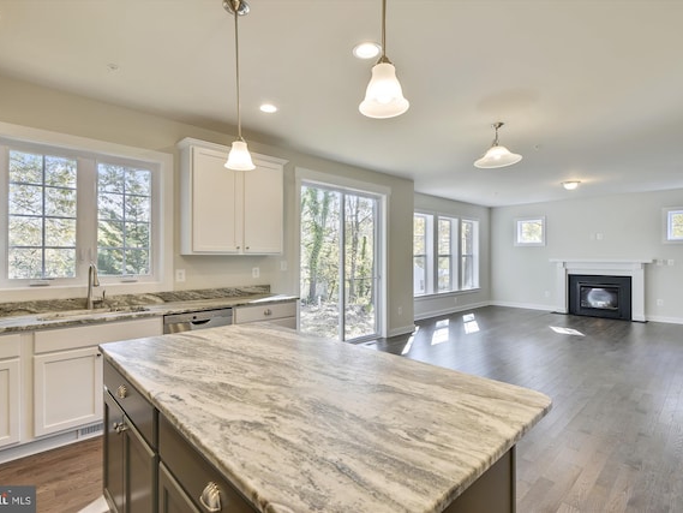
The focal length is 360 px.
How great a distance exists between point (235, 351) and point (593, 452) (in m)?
2.42

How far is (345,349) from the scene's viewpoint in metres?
1.62

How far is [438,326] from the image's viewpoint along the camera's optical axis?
631 cm

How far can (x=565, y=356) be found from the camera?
453 cm

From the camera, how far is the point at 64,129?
267 centimetres

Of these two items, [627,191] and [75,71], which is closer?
[75,71]

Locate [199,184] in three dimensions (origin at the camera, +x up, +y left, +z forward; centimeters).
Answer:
(63, 124, 310)

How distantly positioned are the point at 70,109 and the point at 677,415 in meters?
5.32

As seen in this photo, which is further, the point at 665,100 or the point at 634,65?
the point at 665,100

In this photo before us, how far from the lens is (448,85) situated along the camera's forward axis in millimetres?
2584

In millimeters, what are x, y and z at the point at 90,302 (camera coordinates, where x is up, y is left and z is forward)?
(-347, 1901, 2669)

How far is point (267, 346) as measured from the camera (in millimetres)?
1637

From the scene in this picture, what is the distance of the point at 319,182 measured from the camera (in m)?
4.40

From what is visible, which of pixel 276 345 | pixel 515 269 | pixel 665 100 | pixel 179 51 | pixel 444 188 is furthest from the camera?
pixel 515 269

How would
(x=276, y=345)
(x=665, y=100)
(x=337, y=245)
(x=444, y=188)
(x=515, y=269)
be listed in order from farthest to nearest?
(x=515, y=269)
(x=444, y=188)
(x=337, y=245)
(x=665, y=100)
(x=276, y=345)

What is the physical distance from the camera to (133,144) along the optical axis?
299 cm

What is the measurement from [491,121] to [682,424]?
282 centimetres

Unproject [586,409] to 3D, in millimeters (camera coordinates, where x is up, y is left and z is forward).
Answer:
(-1276, -2047, 2993)

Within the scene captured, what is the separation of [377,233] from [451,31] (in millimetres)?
3474

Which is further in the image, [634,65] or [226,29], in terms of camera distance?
[634,65]

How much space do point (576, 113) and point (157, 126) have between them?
3.66m

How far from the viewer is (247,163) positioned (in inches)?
79.7

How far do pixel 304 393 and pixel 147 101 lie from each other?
9.20 ft
